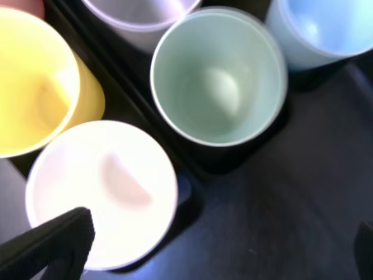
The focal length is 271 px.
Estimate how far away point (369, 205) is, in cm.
25.6
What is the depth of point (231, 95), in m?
0.240
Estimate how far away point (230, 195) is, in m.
0.239
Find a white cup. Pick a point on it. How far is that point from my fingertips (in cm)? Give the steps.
Where the fingertips would meet: at (223, 229), depth ≈ 9.7 cm
White cup: at (100, 188), depth ≈ 15.5 cm
Ahead = object depth - fingertip depth = 15.5 - 9.7 = 5.8 cm
Right of the fingertips ≈ -7.1 cm
Down from the fingertips ≈ -0.3 cm
Distance = √(ahead² + right² + down²) = √(5.8² + (-7.1)² + (-0.3)²) = 9.2 cm
